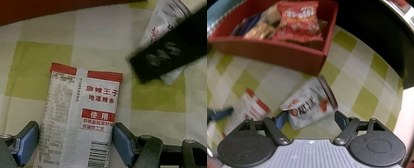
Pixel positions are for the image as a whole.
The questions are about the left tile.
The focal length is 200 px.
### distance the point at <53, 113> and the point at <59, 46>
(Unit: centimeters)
Looks like 7.2 cm.

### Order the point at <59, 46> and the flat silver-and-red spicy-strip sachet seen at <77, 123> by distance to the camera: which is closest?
Going with the flat silver-and-red spicy-strip sachet seen at <77, 123>.

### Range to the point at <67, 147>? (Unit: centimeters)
16.0 cm.

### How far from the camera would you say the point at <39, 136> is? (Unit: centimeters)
16.2 cm, roughly.

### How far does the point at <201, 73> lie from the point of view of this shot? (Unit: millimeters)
It's roughly 210 mm from the lens.

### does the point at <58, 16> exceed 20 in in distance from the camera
no

